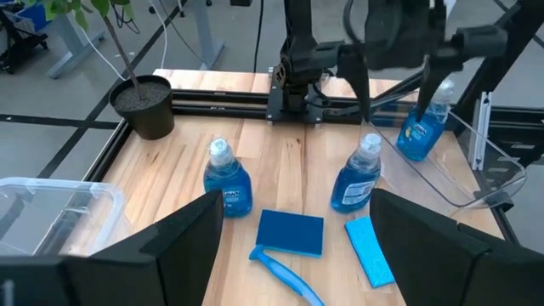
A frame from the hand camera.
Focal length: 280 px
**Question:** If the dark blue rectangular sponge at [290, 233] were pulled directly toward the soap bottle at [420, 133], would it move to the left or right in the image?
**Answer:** right

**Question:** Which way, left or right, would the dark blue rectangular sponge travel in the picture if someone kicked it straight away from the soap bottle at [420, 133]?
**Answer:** left

